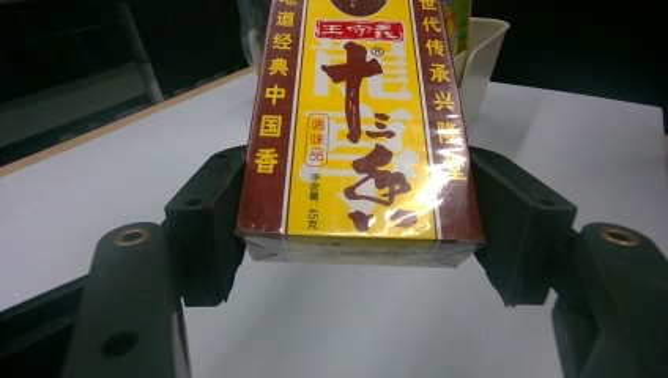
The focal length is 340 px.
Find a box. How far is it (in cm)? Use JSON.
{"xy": [358, 192], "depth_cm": 7.6}
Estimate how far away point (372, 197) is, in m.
0.08
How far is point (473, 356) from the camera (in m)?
0.17
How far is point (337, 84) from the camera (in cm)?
9.0
